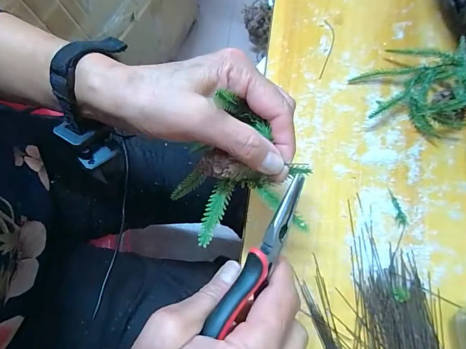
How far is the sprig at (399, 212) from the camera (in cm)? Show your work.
Edges: (388, 190), (407, 224)
Actual span ~ 3.8 cm
Apparent span = sqrt((407 - 388)**2 + (224 - 190)**2) = 39 px
Focal length ~ 320 px
Depth = focal length * actual span / apparent span = 320 * 3.8 / 39 = 31.2 cm
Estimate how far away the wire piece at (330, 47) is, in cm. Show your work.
Edges: (326, 20), (321, 79)
Actual span ~ 6.8 cm
Apparent span = sqrt((326 - 321)**2 + (79 - 20)**2) = 59 px
Depth = focal length * actual span / apparent span = 320 * 6.8 / 59 = 36.9 cm
